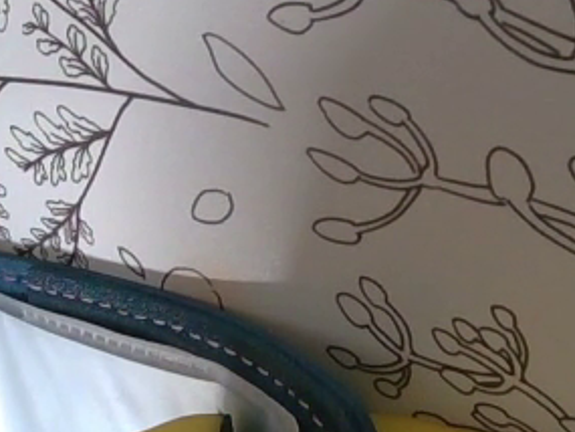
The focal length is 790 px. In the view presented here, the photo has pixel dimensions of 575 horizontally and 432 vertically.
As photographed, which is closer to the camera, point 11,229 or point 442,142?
point 442,142

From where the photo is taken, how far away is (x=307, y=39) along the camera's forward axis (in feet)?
0.256

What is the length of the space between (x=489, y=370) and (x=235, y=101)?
0.127 feet

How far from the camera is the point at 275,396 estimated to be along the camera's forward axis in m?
0.089

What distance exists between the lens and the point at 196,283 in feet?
0.321

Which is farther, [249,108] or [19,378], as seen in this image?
[19,378]

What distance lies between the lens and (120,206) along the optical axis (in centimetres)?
9.9

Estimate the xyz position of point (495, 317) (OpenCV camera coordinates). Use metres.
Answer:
(0.021, 0.010, 0.080)

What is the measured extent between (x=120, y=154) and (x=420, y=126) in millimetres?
39

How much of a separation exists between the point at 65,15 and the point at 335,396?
0.054m

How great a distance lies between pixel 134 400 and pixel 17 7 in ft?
0.171

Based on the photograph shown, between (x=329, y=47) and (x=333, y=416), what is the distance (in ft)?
0.129

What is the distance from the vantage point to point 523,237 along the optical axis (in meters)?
0.076

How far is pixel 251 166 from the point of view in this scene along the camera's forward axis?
3.44 inches

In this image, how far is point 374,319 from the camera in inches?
3.44

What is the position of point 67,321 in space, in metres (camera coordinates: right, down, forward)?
(-0.029, 0.014, 0.105)

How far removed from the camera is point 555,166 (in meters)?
0.071

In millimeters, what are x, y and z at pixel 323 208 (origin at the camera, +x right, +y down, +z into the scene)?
(4, -1, 85)

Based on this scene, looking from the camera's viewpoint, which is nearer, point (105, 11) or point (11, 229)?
point (105, 11)

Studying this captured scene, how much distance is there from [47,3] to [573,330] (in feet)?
0.225

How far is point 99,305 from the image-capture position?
4.00 inches
